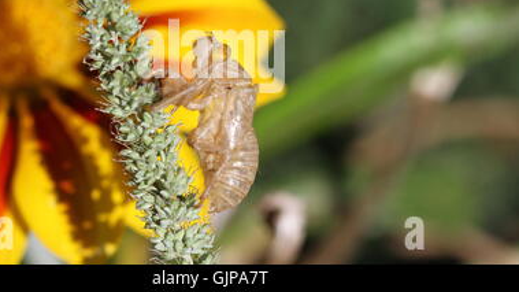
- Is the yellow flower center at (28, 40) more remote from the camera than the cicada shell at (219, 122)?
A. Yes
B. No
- A. Yes
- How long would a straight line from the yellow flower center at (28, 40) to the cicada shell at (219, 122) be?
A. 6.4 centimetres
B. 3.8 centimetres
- A. 6.4 centimetres
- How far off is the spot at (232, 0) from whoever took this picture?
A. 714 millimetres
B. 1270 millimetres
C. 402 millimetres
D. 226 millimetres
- D. 226 millimetres
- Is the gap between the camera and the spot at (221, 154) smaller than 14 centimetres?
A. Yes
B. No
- B. No
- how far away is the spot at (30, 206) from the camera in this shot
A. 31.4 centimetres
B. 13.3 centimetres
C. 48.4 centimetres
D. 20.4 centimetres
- D. 20.4 centimetres
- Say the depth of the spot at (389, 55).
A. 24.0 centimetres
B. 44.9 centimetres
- A. 24.0 centimetres
